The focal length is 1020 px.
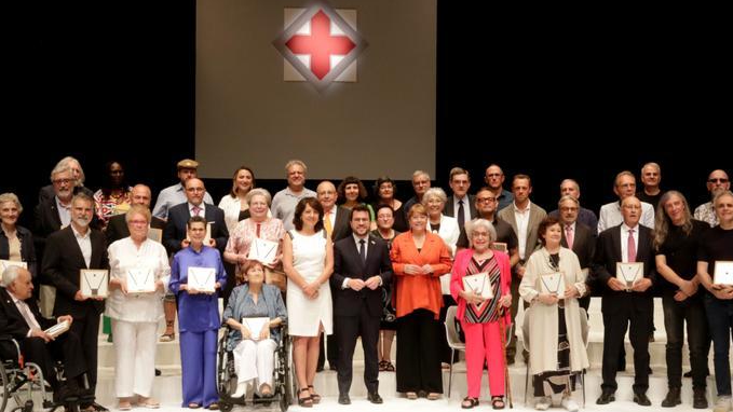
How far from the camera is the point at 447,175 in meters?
9.91

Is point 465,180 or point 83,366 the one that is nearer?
point 83,366

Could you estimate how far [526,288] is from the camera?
6747mm

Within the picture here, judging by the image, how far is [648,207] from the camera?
7.48 metres

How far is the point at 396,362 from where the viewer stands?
7.11 meters

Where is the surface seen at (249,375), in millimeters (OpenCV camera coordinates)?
(-752, 1096, 6543)

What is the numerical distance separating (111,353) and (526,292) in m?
3.03

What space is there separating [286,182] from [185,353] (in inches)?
132

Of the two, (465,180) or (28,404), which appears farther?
(465,180)

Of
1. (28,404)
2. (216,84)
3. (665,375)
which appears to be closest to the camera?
(28,404)

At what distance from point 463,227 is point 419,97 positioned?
2.60 metres

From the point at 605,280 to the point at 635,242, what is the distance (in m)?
0.34

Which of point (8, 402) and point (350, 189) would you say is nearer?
point (8, 402)

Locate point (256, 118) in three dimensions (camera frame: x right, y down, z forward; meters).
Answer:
(-1.01, -0.81, 9.34)

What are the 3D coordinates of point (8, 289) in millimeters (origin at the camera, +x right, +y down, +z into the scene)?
(-2125, 496, 6025)

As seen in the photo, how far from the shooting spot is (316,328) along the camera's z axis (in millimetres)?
6903

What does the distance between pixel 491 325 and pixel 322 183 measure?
1606 mm

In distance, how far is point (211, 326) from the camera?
6.81m

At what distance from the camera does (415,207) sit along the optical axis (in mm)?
6995

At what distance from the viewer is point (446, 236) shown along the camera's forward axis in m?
7.30

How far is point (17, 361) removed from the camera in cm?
597

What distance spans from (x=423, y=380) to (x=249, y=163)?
10.2ft

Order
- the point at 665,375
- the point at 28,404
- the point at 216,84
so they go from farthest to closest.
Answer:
1. the point at 216,84
2. the point at 665,375
3. the point at 28,404
